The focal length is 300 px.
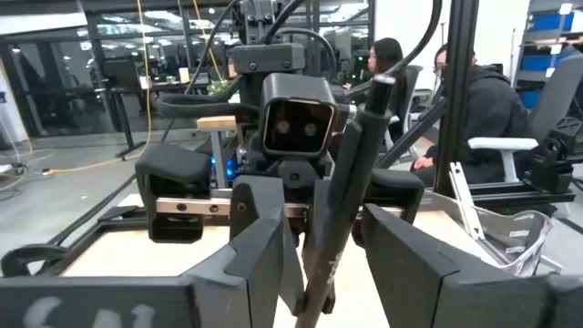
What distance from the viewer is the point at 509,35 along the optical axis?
3.499 metres

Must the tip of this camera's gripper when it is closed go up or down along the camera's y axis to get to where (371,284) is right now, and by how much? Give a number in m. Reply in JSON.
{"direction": "down", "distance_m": 0.158}

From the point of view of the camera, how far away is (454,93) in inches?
21.59

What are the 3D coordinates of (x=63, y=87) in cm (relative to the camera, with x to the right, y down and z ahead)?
(-342.0, -117.7, 432.0)

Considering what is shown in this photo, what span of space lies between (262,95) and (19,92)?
229.17 inches

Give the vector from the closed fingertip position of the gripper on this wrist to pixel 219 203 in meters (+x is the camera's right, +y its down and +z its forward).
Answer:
(-0.058, 0.004, 0.078)

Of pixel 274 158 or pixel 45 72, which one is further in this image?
pixel 45 72

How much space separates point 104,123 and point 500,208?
5.185 meters

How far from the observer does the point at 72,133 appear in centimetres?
453.2

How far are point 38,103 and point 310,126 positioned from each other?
5733mm

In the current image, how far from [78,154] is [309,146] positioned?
524.3 centimetres

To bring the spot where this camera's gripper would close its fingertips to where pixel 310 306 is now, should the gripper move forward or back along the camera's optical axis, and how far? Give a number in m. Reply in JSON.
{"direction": "forward", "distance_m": 0.019}

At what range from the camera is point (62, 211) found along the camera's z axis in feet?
8.490

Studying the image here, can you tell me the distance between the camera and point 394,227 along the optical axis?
0.275ft

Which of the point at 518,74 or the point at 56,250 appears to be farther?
the point at 518,74

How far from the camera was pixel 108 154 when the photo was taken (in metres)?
4.237

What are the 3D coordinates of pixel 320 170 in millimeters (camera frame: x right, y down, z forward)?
(19, 3, 213)

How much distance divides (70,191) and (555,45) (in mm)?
5648

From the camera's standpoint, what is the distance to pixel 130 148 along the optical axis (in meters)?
4.203

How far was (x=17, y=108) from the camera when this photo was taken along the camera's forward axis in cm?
432.0

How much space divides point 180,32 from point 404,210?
15.315 ft

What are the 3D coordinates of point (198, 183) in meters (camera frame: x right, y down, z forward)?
(-0.062, 0.011, 0.190)

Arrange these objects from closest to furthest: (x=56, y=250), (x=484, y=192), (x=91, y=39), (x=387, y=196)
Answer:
(x=387, y=196) → (x=56, y=250) → (x=484, y=192) → (x=91, y=39)

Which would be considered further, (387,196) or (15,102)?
(15,102)

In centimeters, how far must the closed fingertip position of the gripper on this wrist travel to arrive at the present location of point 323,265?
1.9

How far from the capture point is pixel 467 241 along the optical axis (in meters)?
0.523

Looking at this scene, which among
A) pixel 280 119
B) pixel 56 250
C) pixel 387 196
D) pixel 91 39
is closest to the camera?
pixel 280 119
